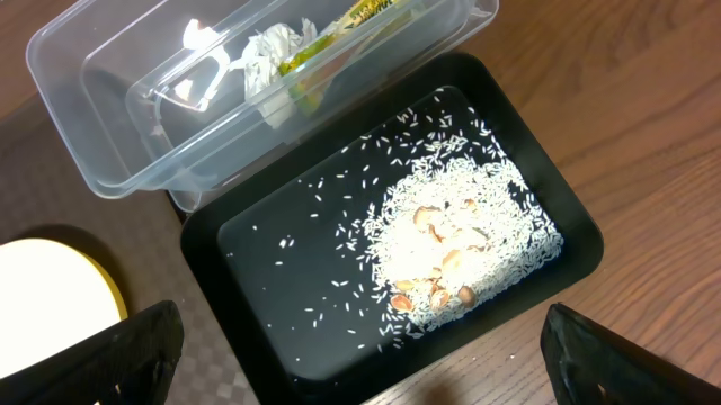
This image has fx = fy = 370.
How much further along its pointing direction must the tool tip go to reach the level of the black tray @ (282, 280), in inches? 7.2 in
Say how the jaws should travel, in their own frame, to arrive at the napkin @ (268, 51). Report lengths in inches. left by 2.9 in, up by 2.3 in, forward by 9.8 in
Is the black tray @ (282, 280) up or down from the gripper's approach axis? down
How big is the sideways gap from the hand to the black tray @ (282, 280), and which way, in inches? left by 2.6 in
